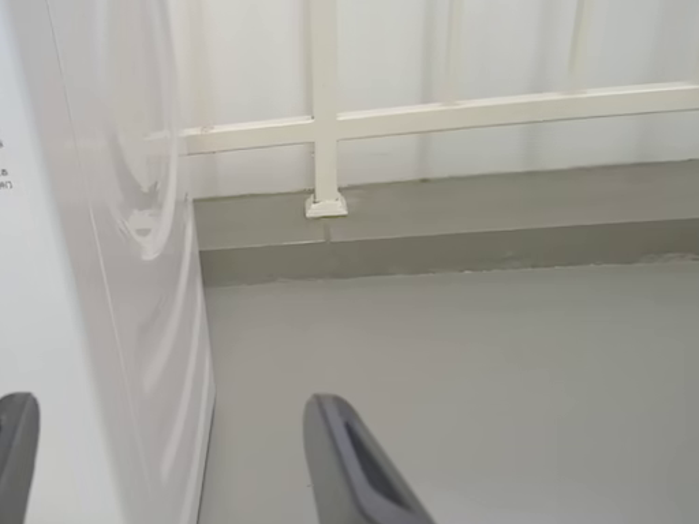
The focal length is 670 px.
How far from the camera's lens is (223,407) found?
852 mm

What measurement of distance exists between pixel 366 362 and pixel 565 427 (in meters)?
0.245

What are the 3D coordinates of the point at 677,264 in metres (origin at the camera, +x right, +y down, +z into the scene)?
(0.473, 0.007, 1.157)

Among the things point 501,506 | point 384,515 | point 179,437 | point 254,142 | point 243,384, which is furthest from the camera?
point 254,142

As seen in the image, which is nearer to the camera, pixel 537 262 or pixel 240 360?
pixel 240 360

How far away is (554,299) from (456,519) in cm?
46.5

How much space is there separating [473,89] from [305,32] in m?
0.293

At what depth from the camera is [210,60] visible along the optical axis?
110.9 centimetres

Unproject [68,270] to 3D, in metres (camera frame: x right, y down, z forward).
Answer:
(-0.144, 0.004, 0.328)

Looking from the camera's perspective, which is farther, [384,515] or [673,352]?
[673,352]

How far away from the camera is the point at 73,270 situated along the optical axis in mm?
331

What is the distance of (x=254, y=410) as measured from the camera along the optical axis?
0.851 m

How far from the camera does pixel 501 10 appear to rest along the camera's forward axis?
1151 millimetres

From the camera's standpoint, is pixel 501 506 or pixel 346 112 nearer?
pixel 501 506

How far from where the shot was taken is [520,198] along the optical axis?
123.6cm

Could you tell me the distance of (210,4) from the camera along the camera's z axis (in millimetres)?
1071

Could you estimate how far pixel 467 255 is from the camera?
1150 millimetres

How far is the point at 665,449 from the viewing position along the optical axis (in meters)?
0.807

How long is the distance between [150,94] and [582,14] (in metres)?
0.832

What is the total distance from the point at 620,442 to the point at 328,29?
693 mm

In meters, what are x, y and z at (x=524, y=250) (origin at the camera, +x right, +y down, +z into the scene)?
(0.261, -0.015, 1.152)

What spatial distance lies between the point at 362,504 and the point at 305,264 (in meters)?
1.055

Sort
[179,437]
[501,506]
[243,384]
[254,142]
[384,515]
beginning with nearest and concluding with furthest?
[384,515]
[179,437]
[501,506]
[243,384]
[254,142]
